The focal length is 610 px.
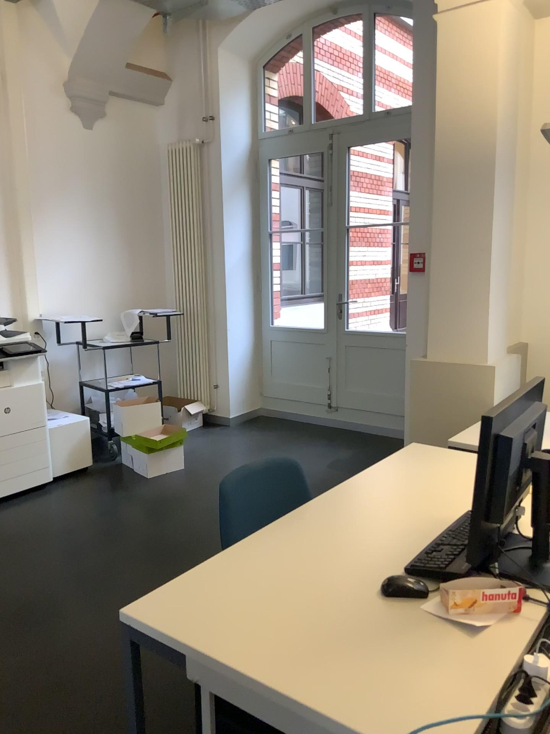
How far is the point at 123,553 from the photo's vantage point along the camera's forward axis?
3.23 metres

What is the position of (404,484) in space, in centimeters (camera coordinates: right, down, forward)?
(46, 44, 216)

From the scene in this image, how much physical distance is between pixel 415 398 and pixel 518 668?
2.37 m

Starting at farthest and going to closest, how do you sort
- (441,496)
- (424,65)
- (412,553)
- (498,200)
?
(424,65)
(498,200)
(441,496)
(412,553)

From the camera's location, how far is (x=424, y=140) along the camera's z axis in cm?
422

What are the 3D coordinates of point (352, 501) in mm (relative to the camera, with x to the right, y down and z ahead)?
(261, 474, 2025)

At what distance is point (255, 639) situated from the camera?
1286 mm

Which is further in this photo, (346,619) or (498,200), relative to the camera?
(498,200)

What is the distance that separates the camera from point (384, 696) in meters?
1.11

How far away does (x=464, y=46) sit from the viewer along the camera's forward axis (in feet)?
10.3

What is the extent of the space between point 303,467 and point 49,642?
252cm

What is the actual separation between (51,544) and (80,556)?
247 millimetres

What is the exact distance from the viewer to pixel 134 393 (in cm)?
473

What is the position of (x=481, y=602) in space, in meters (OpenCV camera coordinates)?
(0.47, 0.55, 1.38)

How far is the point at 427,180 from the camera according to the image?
417cm

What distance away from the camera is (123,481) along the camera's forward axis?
14.2 feet

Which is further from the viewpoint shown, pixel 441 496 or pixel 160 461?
pixel 160 461

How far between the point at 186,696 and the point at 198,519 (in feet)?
5.28

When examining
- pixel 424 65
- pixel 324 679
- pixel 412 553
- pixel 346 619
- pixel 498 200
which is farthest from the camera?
pixel 424 65

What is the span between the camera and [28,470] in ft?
13.6

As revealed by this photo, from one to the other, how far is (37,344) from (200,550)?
6.03ft

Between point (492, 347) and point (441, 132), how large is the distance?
1.21 metres

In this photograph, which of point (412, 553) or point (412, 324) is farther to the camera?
point (412, 324)
